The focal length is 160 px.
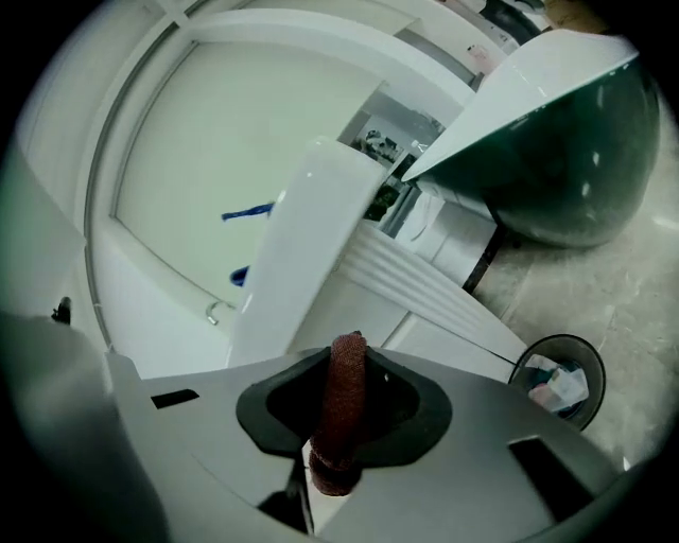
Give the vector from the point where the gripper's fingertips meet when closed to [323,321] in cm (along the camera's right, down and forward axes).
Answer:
(-1.3, -0.3, 4.3)

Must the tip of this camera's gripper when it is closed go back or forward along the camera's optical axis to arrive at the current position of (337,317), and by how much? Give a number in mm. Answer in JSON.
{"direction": "forward", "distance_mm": 43}

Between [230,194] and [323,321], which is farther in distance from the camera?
[230,194]

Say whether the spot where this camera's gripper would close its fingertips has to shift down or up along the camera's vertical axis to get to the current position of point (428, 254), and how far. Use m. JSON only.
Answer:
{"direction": "up", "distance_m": 0.118}

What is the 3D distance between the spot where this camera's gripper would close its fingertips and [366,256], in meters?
0.076

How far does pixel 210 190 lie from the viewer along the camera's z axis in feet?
2.041

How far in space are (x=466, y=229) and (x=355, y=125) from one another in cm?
68.9

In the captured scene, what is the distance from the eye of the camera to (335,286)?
14.1 centimetres

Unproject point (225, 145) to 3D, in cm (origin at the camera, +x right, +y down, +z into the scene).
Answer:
(-57.3, -60.5, 55.8)

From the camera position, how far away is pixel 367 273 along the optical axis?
13.9cm

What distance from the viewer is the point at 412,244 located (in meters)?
0.652

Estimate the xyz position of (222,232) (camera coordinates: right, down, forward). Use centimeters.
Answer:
(-61.6, -19.0, 69.3)

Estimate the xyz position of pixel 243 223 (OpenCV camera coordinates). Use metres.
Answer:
(-0.477, -0.224, 0.680)

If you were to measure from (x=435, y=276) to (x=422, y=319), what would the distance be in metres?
0.050

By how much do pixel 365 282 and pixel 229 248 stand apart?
846 millimetres

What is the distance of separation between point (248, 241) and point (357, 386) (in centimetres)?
80.6

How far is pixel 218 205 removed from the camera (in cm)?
64.8

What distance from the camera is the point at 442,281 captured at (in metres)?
0.149

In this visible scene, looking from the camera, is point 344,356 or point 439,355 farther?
point 439,355

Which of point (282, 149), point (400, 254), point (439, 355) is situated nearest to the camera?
point (400, 254)

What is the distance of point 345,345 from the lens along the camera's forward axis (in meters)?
0.094

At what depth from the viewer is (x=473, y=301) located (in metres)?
0.163

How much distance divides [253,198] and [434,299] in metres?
0.795

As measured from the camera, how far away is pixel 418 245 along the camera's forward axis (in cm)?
60.6

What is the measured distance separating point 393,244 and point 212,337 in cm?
105.5

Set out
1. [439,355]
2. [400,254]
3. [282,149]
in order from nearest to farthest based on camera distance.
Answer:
[400,254], [439,355], [282,149]

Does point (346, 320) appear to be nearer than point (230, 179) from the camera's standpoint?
Yes
